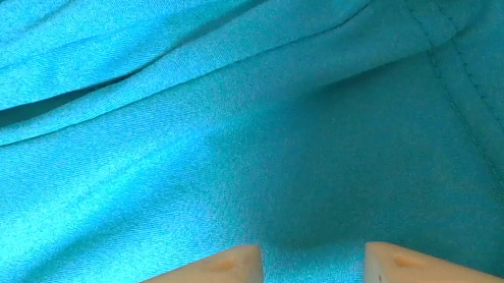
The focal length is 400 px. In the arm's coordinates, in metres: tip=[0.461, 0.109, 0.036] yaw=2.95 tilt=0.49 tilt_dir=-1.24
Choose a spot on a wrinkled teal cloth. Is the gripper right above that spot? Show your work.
Wrinkled teal cloth: at (309, 64)
Where the gripper would land: (323, 246)
Gap right in the image ≈ -0.003 m
Gap up in the image ≈ 0.047 m
Image right, in the arm's axes = (cos(yaw), sin(yaw)) = (cos(2.95), sin(2.95)) = (-0.982, 0.190)
Image up, in the arm's axes = (-sin(yaw), cos(yaw)) = (-0.190, -0.982)
Move = gap right · image right + gap up · image up = -0.003 · (-0.982, 0.190) + 0.047 · (-0.190, -0.982) = (-0.006, -0.047) m
Goal = tip + move = (0.461, 0.109) + (-0.006, -0.047) = (0.455, 0.062) m
Length of the move = √((-0.006)² + (-0.047)²) = 0.047 m
Lined up (within 0.02 m)? 0.047 ≥ 0.02, so no
